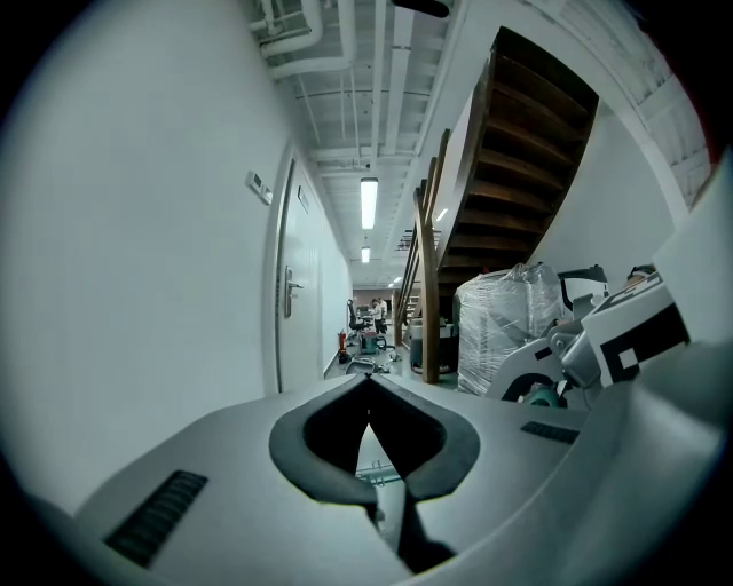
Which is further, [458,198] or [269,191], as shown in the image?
[458,198]

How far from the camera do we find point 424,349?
1969mm

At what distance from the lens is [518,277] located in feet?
3.128

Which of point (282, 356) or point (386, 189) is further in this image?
point (386, 189)

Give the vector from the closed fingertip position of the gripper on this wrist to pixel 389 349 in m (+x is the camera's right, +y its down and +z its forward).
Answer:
(0.404, 1.025, 2.873)

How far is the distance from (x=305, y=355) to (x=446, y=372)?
68.56 inches

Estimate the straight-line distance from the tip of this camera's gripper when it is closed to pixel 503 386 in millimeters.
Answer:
137

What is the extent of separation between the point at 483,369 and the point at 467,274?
1.395 m

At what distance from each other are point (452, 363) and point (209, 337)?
2.437 metres

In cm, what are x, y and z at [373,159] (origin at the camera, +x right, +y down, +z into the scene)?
(8.2, -153.0, 174.3)

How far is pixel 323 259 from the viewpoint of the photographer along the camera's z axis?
2232 mm

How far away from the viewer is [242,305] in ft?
2.770

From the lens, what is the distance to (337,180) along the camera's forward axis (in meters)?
2.203

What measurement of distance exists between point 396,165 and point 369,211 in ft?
2.746

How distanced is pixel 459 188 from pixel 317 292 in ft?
6.227

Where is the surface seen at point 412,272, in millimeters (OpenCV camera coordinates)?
(772, -283, 2838)

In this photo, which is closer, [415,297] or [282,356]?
[282,356]

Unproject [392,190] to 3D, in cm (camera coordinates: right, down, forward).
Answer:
(39.1, -153.8, 244.1)

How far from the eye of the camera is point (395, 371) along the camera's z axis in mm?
2264

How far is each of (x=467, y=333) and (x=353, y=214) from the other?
270.4 cm

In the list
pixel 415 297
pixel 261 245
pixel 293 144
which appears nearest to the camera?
pixel 261 245

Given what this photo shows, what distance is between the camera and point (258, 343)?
972mm

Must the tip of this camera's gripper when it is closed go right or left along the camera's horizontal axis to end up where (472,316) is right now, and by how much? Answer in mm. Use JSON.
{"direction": "right", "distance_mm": 864}

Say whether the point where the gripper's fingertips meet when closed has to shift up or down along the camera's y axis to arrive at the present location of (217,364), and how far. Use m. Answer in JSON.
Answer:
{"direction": "down", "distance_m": 0.298}

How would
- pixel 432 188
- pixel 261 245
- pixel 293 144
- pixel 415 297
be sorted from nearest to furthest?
1. pixel 261 245
2. pixel 293 144
3. pixel 432 188
4. pixel 415 297

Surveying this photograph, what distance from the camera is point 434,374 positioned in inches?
73.36

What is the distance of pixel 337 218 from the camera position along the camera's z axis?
3.035 metres
